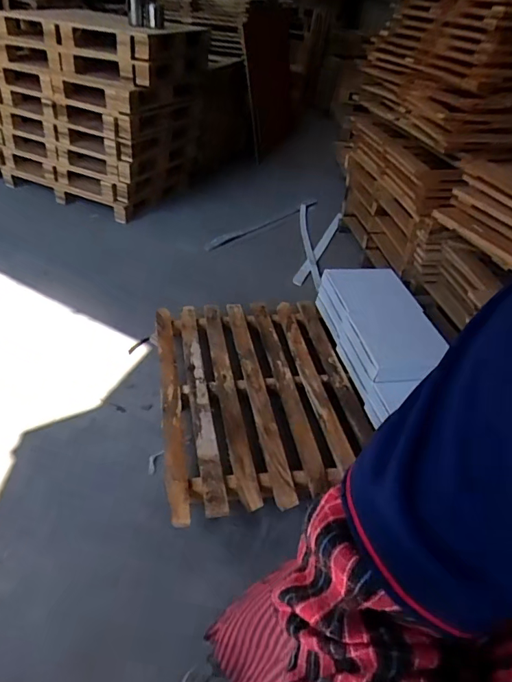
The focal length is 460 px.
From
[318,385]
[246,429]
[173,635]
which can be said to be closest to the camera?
[173,635]

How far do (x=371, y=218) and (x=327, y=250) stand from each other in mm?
342

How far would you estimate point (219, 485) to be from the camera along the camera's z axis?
50.77 inches

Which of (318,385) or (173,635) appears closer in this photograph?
(173,635)

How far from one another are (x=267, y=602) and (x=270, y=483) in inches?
31.72

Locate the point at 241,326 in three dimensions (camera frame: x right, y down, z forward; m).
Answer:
(-0.060, -0.057, 1.878)

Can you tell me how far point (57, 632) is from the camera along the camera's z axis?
1116 mm

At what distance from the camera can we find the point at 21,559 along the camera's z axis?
121.9cm

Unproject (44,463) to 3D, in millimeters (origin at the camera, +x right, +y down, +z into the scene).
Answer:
(-641, 372, 1403)

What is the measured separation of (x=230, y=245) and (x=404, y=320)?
1.323 meters

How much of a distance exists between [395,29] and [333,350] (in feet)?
5.325

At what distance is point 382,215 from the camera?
7.545 feet

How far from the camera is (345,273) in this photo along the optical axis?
6.121ft

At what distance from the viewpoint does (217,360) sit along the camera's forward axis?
1702mm

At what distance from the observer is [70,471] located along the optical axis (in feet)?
4.580

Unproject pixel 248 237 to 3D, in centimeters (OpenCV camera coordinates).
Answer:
(-4.3, -61.8, 274.4)

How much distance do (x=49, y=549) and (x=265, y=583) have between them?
0.925 meters

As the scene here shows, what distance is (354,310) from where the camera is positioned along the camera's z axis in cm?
170.7

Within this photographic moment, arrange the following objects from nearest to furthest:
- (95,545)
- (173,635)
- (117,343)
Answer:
1. (173,635)
2. (95,545)
3. (117,343)

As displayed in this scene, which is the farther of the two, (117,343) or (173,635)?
(117,343)

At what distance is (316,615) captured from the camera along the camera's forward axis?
210 mm

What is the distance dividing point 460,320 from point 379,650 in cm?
176.0

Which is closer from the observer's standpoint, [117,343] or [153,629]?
[153,629]
